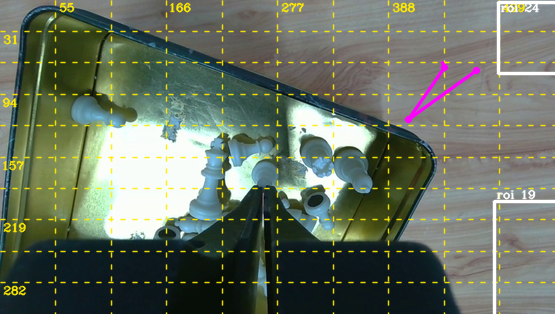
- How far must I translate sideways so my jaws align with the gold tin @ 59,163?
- left 10.9 cm
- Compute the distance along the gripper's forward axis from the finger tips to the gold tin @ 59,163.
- 1.0 cm
